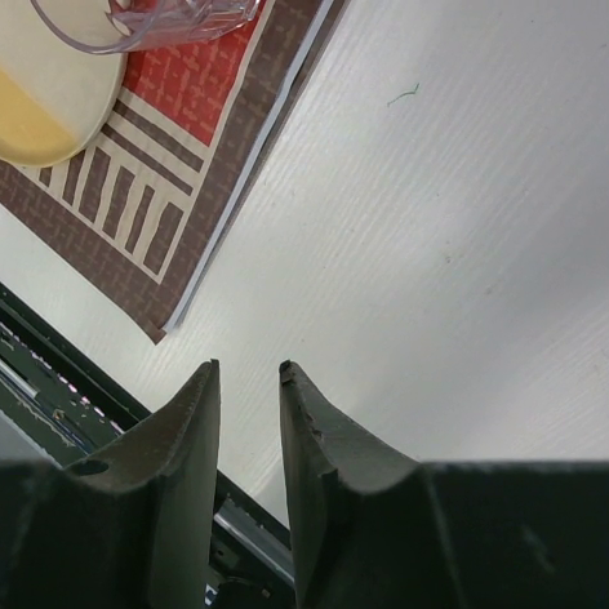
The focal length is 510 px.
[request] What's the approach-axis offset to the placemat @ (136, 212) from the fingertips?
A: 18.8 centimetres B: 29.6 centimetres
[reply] A
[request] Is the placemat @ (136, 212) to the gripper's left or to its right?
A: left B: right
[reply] A
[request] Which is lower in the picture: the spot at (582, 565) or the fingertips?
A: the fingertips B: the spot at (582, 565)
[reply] B
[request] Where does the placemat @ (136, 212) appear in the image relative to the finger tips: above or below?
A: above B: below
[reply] A
